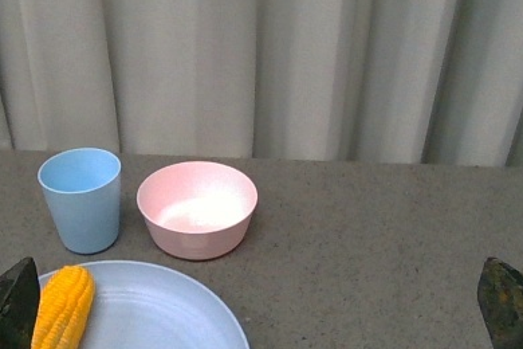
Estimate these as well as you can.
[request] Compute the x-y correction (end-effector frame, no approach) needed to point the gripper at the corn seen at (67, 293).
[reply] 116 mm left, then 236 mm down
[request] how far till the fingertips are even with the corn seen at (67, 293)
[reply] 230 mm
